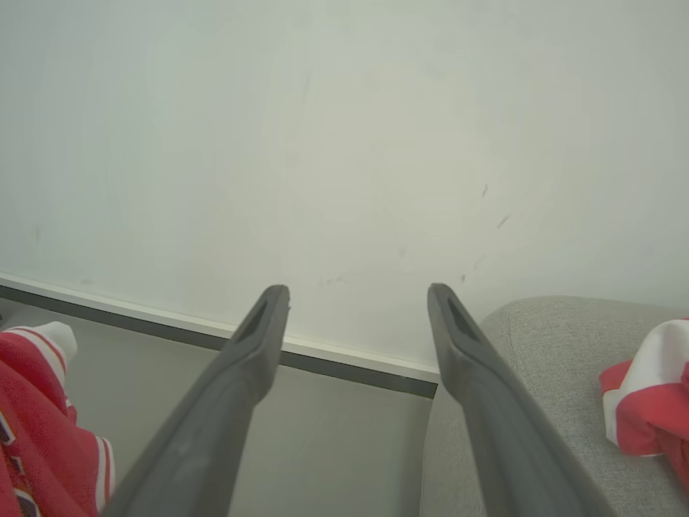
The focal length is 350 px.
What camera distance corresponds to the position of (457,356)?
3.25 inches

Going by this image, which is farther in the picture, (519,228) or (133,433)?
(133,433)

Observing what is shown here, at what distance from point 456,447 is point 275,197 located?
0.386 m

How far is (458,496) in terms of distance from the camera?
9.25 inches

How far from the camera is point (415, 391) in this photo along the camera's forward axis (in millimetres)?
582

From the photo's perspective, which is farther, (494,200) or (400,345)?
(400,345)

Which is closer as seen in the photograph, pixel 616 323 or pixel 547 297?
pixel 616 323

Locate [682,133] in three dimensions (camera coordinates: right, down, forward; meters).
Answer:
(0.356, -0.134, 0.340)

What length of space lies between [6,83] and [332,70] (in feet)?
1.684

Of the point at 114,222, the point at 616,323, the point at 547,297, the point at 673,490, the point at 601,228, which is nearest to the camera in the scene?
the point at 673,490

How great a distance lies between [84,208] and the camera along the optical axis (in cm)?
61.2

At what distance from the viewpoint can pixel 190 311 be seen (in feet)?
2.139

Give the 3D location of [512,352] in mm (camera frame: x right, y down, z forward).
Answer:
(139, 78, 274)

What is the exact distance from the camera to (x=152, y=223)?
58.6 centimetres

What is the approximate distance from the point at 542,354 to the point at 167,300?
2.036 ft

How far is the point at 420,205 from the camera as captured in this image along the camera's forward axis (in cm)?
45.4

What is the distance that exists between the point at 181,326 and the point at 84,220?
0.788ft

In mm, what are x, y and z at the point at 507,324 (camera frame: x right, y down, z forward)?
(150, 61, 308)

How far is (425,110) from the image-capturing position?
0.406 metres

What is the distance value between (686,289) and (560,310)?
0.847 feet

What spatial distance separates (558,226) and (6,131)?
0.841 metres

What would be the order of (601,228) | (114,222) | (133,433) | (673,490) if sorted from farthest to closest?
(114,222), (133,433), (601,228), (673,490)

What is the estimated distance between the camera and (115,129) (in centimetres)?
53.0
